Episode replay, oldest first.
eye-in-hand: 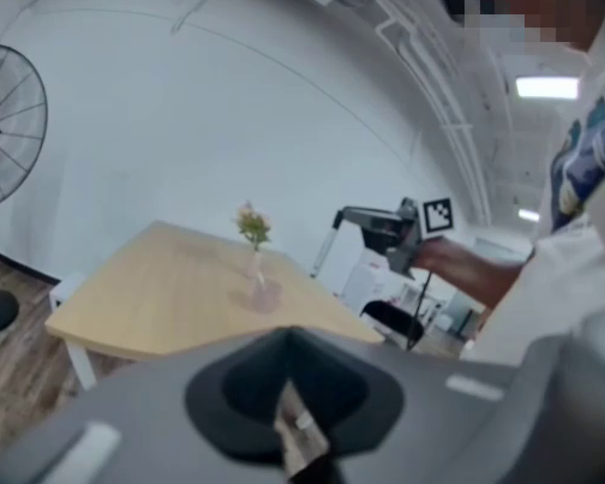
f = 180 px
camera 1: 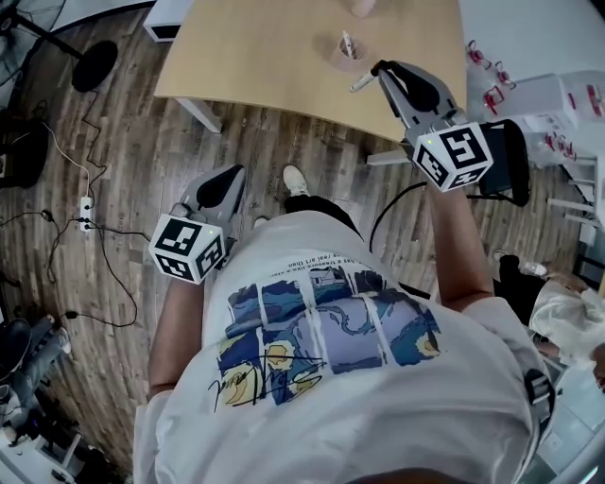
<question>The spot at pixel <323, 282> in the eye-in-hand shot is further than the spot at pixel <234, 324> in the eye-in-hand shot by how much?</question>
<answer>136 centimeters.</answer>
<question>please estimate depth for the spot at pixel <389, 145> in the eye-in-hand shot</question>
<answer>175 centimeters.</answer>
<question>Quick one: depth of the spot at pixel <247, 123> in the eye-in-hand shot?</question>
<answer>105 centimeters.</answer>
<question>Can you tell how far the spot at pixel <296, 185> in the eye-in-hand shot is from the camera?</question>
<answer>136 centimeters.</answer>
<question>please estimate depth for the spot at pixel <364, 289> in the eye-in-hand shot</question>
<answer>178 centimeters.</answer>
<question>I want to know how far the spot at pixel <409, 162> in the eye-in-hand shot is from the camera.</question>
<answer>199 centimeters.</answer>
